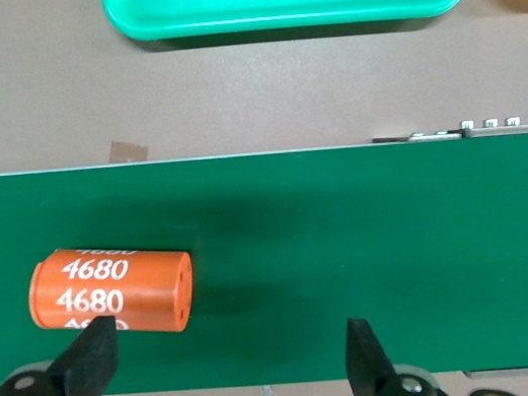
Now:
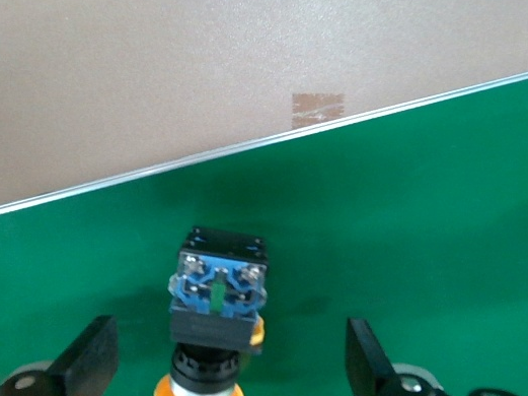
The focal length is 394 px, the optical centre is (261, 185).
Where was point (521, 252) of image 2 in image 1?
[207, 273]
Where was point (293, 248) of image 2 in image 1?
[53, 247]
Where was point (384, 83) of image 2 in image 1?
[177, 143]
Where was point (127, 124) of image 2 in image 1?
out of view
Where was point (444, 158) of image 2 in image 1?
[156, 201]
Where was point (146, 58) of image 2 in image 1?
[6, 97]
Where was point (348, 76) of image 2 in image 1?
[152, 134]
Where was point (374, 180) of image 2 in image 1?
[110, 209]
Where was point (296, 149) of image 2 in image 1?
[59, 180]
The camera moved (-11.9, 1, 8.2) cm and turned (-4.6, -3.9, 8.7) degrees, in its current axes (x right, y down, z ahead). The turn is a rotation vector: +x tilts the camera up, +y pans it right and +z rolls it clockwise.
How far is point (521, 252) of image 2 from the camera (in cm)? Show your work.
Same point in image 1: (207, 273)
Lens distortion: small
Without the rotation = (207, 273) rotated by (4.6, 3.9, -8.7) degrees = (246, 245)
Parallax in x = 246 - 521 = -275 px
Pixels from centre = 246 - 261 = -15 px
Depth = (focal length * move right - pixels from centre * move ahead) / parallax = (394 * (-11.9) - (-15) * 8.2) / (-275) = (-4688.6 - (-123)) / (-275) = -4565.6 / (-275) = 16.6 cm
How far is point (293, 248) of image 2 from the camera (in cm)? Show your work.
Same point in image 1: (53, 247)
Lens distortion: small
Without the rotation = (53, 247) rotated by (4.6, 3.9, -8.7) degrees = (97, 241)
Parallax in x = 97 - 293 = -196 px
Pixels from centre = 97 - 261 = -164 px
Depth = (focal length * move right - pixels from centre * move ahead) / parallax = (394 * (-11.9) - (-164) * 8.2) / (-196) = (-4688.6 - (-1344.8)) / (-196) = -3343.8 / (-196) = 17.1 cm
